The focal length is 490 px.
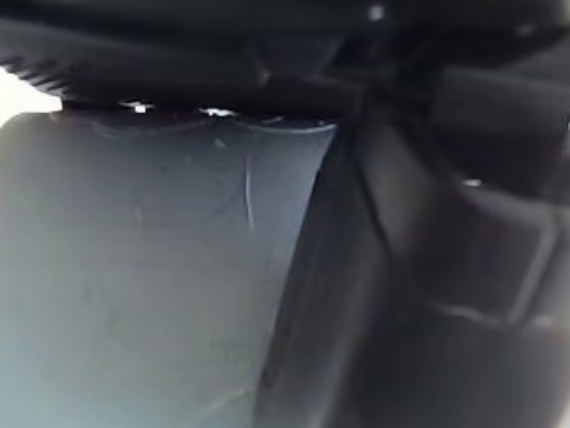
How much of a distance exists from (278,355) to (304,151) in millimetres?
33

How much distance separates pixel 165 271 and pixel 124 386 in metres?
0.019

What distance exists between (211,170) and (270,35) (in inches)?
1.08

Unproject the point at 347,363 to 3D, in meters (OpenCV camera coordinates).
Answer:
(0.008, 0.019, 0.062)

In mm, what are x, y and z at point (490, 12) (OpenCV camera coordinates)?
(22, -21, 54)

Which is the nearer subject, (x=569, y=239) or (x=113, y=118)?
(x=569, y=239)

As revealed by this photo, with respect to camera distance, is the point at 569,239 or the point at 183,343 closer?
the point at 569,239

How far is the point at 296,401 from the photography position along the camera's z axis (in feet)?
0.222

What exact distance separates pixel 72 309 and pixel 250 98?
43mm

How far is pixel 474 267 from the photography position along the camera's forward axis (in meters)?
0.056

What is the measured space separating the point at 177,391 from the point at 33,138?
4.7 cm

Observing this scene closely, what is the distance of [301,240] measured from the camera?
0.245ft

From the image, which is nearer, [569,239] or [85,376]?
[569,239]

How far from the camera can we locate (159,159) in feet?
0.265

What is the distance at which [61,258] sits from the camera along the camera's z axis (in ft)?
0.246

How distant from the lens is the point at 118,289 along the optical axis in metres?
0.076

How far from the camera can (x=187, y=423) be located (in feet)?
0.249

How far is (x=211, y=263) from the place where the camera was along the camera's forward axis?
7.8 centimetres

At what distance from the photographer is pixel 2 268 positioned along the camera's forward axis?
0.074m

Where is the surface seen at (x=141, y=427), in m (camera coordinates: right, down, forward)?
(-0.023, 0.033, 0.076)

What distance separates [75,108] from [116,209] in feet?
0.068
